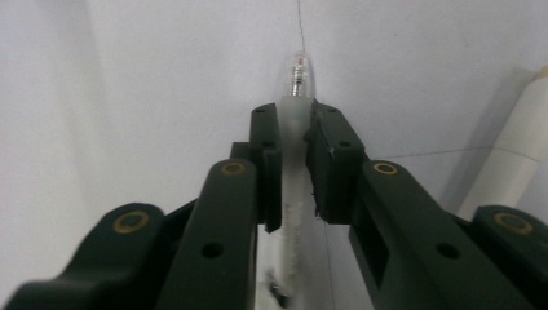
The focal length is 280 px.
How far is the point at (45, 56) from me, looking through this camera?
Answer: 12.6 cm
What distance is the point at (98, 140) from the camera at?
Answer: 12.7 cm
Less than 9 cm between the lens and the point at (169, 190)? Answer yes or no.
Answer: no
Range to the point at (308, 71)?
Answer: 10.6 cm
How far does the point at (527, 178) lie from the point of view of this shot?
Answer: 9.7 cm
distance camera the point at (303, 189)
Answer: 10.3 cm
